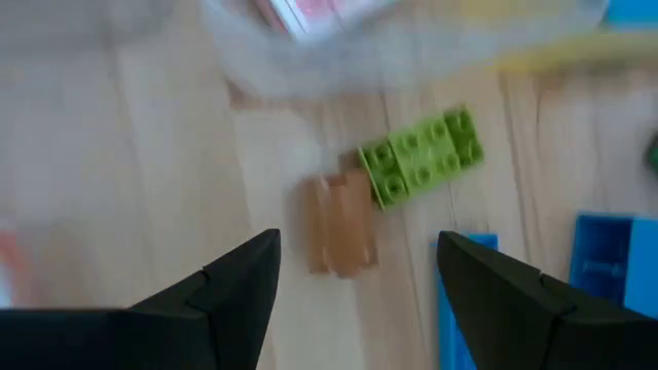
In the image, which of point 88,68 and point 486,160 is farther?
point 486,160

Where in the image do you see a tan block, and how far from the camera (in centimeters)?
[339, 223], 14.2 centimeters

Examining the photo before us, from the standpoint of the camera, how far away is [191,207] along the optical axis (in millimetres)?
151

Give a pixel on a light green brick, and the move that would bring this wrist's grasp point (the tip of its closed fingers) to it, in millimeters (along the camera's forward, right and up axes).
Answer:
(422, 155), offset (54, 35, 34)

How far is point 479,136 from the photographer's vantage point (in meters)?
0.195

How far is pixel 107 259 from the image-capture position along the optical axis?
0.462 ft

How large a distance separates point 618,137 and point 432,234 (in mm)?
159

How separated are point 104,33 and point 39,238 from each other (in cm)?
9.0

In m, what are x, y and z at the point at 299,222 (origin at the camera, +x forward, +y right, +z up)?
(0.164, -0.015, -0.017)

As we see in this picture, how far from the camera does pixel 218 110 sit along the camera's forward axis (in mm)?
155

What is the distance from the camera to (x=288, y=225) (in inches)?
6.40

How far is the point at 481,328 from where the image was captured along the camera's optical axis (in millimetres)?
81

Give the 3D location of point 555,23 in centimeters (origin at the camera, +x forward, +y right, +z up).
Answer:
(21.2, 14.5, 10.5)

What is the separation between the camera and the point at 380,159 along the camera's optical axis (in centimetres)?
15.8

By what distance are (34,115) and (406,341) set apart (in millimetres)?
201

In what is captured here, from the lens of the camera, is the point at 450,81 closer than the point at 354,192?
No

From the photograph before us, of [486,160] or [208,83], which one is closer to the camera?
[208,83]

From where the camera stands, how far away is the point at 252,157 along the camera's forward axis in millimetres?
159

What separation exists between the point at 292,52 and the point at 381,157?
0.068 metres
